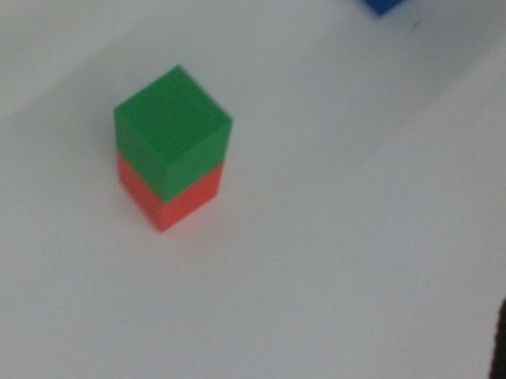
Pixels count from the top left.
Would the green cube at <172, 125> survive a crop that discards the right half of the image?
yes
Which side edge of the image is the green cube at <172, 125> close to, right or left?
left
